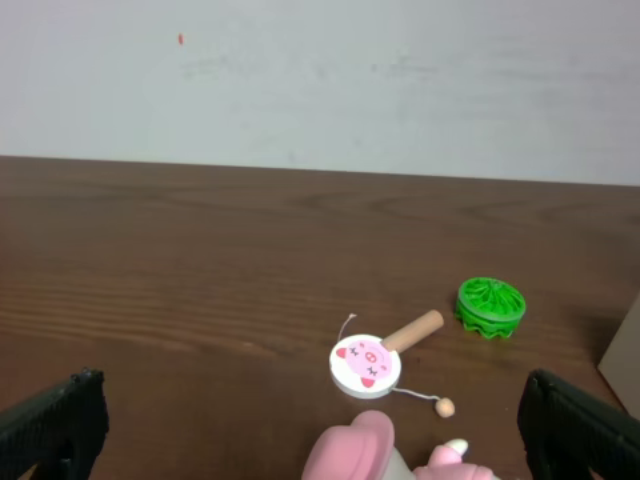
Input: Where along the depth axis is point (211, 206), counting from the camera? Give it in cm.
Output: 51.3
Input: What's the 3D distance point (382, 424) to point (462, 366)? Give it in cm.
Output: 12.5
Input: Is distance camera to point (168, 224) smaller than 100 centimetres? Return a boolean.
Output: true
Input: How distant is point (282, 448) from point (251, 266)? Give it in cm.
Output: 19.0
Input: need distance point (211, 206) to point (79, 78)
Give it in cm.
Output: 25.9
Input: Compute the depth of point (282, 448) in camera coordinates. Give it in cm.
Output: 25.7
